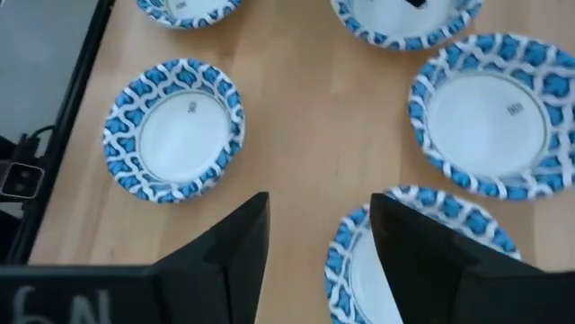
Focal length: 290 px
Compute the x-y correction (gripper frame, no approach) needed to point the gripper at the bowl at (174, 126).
left: 16.2 centimeters and down: 3.5 centimeters
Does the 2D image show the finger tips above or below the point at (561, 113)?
below
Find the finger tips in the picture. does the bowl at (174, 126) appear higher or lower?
higher
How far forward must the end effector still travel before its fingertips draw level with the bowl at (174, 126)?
approximately 28.3 centimeters
